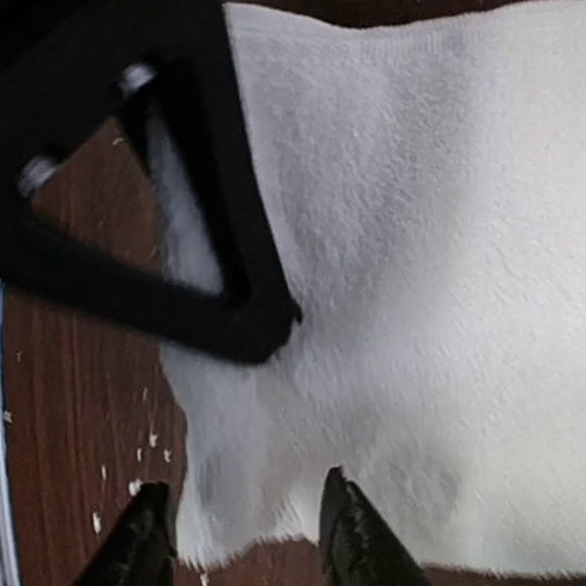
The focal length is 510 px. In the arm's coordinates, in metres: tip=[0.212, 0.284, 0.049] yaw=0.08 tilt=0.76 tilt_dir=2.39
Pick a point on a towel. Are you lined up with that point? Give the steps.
Towel: pixel (490, 183)
Spot straight below the gripper: (321, 459)
Gap right in the picture ≈ 0.043 m
Gap up in the picture ≈ 0.066 m
Picture right, in the arm's axes = (cos(yaw), sin(yaw)) = (cos(0.08), sin(0.08)) = (0.997, 0.080)
Picture up, in the arm's axes = (-sin(yaw), cos(yaw)) = (-0.080, 0.997)
Move = gap right * picture right + gap up * picture up = 0.043 * (0.997, 0.080) + 0.066 * (-0.080, 0.997) = (0.038, 0.069) m
New position = tip + move = (0.212, 0.284) + (0.038, 0.069) = (0.250, 0.353) m
Length of the move = sqrt(0.038^2 + 0.069^2) = 0.079 m
Lined up (within 0.02 m)? 0.079 >= 0.02, so no
